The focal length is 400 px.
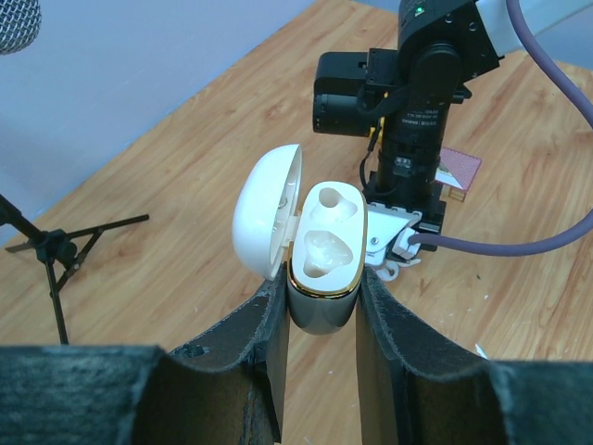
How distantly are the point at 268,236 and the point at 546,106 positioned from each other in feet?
2.164

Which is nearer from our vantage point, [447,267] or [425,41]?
[425,41]

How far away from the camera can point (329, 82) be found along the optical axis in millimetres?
331

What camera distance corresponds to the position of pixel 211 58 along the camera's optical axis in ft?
2.341

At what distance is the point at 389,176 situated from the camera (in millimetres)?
370

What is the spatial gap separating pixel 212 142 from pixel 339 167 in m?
0.209

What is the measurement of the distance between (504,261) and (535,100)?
31.1cm

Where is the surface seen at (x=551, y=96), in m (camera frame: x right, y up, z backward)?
(0.408, 0.201, -0.607)

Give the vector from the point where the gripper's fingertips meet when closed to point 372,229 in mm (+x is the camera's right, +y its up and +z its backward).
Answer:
(53, 13, -182)

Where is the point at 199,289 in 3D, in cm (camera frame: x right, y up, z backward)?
(-11.6, -8.2, -49.5)

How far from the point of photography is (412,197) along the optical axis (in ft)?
1.228

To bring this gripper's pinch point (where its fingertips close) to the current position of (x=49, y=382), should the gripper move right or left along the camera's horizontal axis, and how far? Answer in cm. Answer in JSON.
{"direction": "left", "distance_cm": 3.1}

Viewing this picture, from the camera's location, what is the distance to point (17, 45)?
0.186m

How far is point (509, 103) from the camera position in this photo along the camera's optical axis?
2.002 ft

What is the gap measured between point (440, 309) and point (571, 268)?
166mm

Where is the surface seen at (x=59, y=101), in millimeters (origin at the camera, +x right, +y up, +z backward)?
(-311, 160, -553)

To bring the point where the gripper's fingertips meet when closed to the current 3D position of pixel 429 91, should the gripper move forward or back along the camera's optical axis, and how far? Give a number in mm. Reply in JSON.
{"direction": "forward", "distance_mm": 149}

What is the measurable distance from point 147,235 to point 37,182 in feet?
0.575

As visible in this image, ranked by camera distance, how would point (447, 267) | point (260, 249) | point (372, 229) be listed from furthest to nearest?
point (447, 267) → point (372, 229) → point (260, 249)

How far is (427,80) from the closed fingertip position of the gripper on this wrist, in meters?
0.206

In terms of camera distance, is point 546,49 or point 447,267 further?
point 546,49

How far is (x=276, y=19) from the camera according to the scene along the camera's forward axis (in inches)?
31.12

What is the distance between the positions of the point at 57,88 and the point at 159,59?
0.514ft

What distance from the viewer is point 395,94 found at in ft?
1.059

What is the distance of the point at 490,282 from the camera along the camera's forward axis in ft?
1.471

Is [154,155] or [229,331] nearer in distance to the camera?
[229,331]

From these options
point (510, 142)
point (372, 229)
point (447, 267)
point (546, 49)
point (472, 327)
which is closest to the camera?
point (372, 229)
